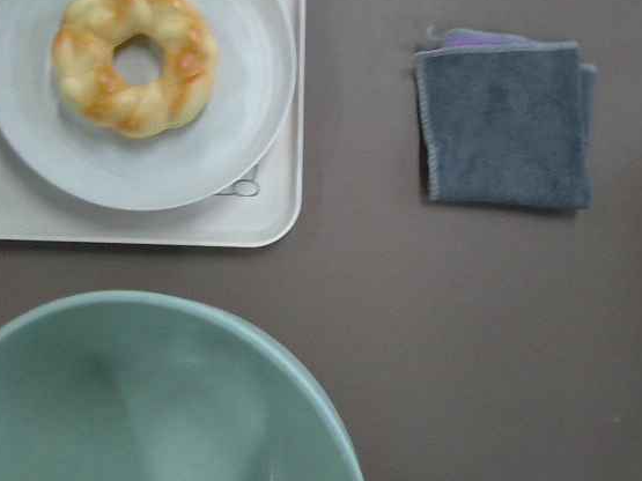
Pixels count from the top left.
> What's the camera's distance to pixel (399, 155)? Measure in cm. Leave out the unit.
39.7
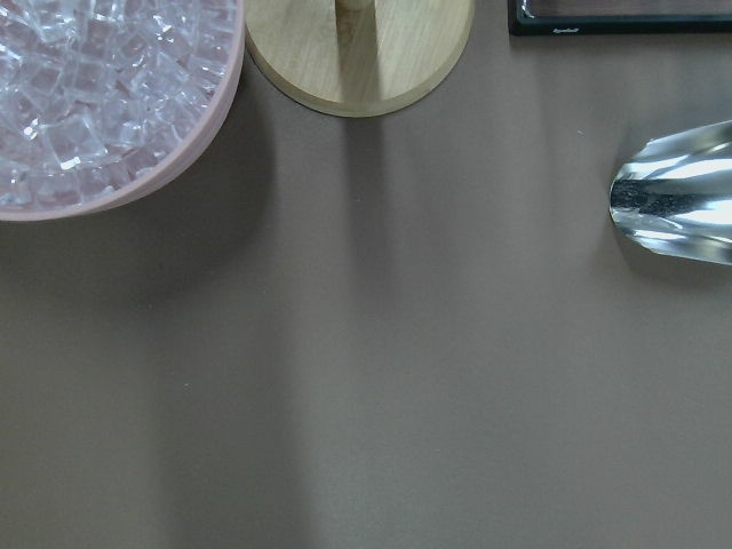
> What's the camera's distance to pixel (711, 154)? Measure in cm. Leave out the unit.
32.4
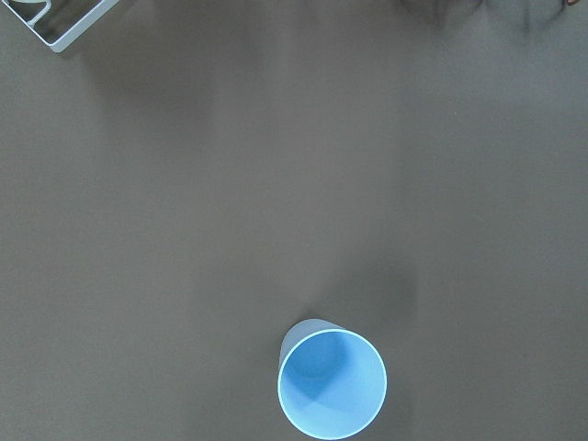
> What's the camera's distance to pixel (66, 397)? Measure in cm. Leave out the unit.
35.1
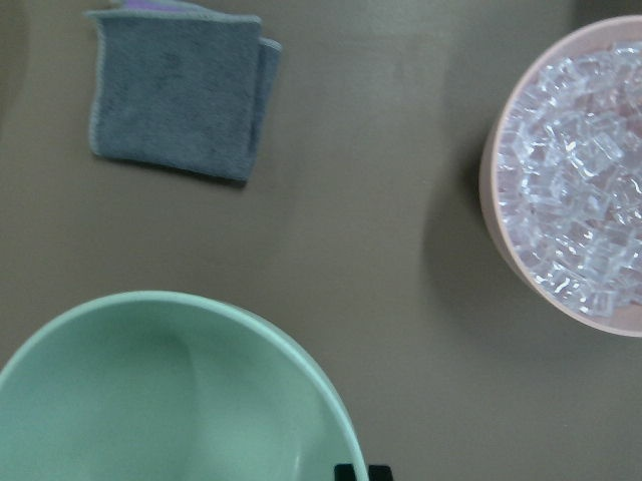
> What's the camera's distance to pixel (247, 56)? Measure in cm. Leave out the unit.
35.7
